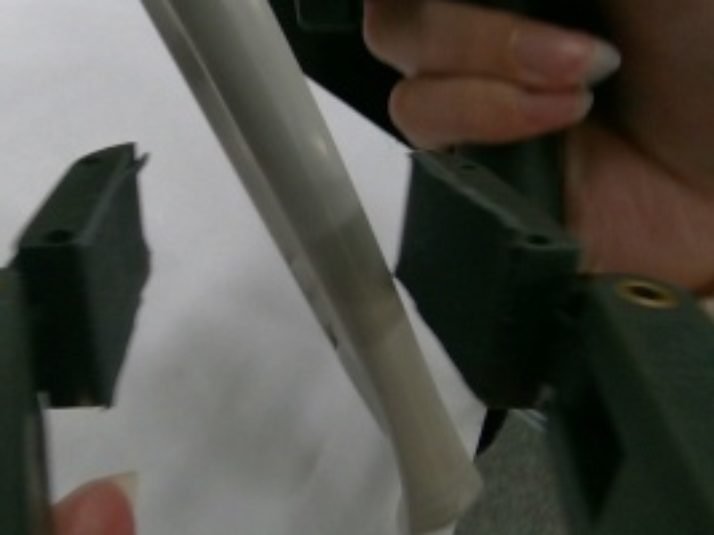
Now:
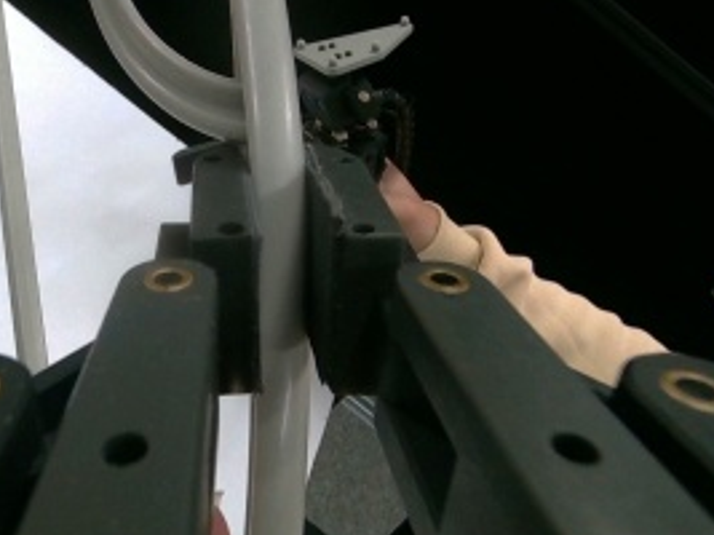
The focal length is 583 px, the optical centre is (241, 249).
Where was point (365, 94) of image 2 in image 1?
out of view
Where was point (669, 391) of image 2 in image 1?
on the gripper
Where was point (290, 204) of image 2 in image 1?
moved
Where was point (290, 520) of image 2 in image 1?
moved
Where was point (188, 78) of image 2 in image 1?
moved
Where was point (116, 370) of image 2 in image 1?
on the gripper
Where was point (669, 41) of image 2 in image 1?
out of view
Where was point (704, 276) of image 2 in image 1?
out of view
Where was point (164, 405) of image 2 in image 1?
on the gripper
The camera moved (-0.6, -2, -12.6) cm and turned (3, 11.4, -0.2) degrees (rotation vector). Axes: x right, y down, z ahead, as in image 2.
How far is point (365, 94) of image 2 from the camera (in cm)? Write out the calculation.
In image 1: out of view, so can't triangulate
Depth ≈ 34.9 cm
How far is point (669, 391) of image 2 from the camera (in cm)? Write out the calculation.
In image 1: it moves with the camera, so can't triangulate
Depth ≈ 6.1 cm
